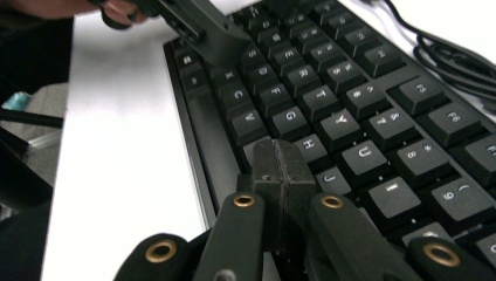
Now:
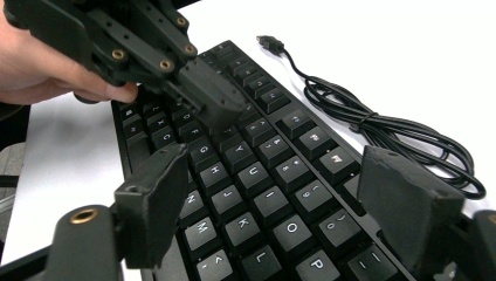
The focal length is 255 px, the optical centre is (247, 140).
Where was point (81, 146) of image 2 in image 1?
[129, 95]
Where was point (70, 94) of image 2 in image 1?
[114, 33]
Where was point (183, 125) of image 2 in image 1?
[258, 82]
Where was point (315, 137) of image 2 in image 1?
[454, 117]
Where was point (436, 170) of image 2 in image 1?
out of view
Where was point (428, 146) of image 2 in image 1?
out of view
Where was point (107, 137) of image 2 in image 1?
[158, 87]
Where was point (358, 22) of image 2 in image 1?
out of view
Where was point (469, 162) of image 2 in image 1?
out of view
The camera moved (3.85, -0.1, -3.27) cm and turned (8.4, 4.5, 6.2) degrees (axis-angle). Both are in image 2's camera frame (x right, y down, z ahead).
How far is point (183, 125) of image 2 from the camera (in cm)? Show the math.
Match in image 1: (258, 82)
Lens distortion: small
Without the rotation = (258, 82) rotated by (-8.4, -4.5, -6.2) degrees = (234, 120)
Disparity in x = 234 − 183 = 51 px
Pixels from centre = 234 − 247 = -13 px
Depth = (focal length × move right − pixels from centre × move ahead) ÷ disparity = (255 × 3.85 − (-13) × (-3.27)) ÷ 51 = (981.75 − 42.51) ÷ 51 = 939.24 ÷ 51 = 18.4 cm
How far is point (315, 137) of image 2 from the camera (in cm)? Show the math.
Match in image 1: (454, 117)
Lens distortion: small
Without the rotation = (454, 117) rotated by (-8.4, -4.5, -6.2) degrees = (420, 135)
Disparity in x = 420 − 315 = 105 px
Pixels from centre = 420 − 247 = 173 px
Depth = (focal length × move right − pixels from centre × move ahead) ÷ disparity = (255 × 3.85 − 173 × (-3.27)) ÷ 105 = (981.75 − (-565.71)) ÷ 105 = 1547.46 ÷ 105 = 14.7 cm
